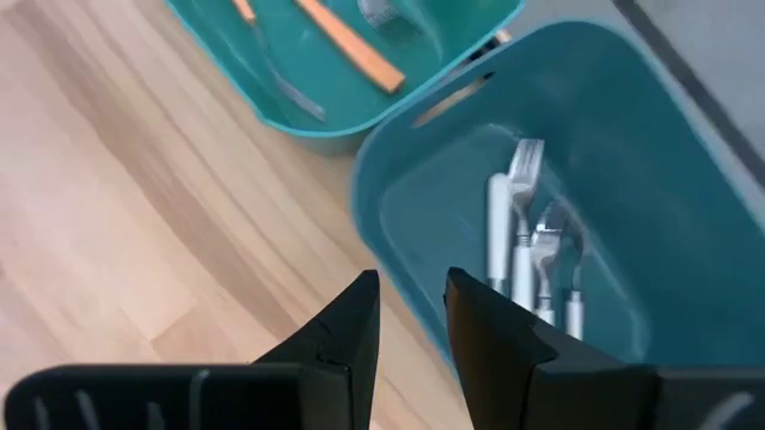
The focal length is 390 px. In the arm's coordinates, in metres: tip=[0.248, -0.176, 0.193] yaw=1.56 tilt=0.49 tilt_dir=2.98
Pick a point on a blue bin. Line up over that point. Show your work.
Blue bin: pixel (395, 179)
Going straight down, the gripper lands at: (372, 272)
Gap right in the picture ≈ 0.017 m
Gap up in the picture ≈ 0.072 m
Picture right, in the arm's axes = (cos(yaw), sin(yaw)) = (cos(1.56), sin(1.56)) = (0.011, 1.000)
Picture up, in the arm's axes = (-sin(yaw), cos(yaw)) = (-1.000, 0.011)
Move = gap right × picture right + gap up × picture up = 0.017 × (0.011, 1.000) + 0.072 × (-1.000, 0.011) = (-0.072, 0.018) m
Goal = tip + move = (0.248, -0.176) + (-0.072, 0.018) = (0.176, -0.158) m
Length of the move = √((-0.072)² + 0.018²) = 0.074 m
Already lined up (within 0.02 m)? 0.074 ≥ 0.02, so no
